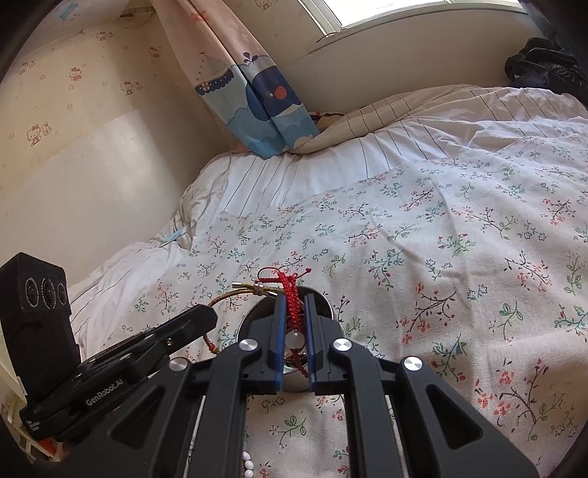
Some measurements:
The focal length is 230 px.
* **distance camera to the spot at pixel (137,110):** 71 cm
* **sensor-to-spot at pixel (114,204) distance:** 64 cm
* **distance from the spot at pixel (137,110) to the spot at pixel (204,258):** 85 cm
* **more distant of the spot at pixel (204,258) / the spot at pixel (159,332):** the spot at pixel (204,258)
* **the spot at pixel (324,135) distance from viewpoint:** 75 cm
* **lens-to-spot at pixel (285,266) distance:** 34 cm
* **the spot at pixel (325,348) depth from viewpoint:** 8 cm
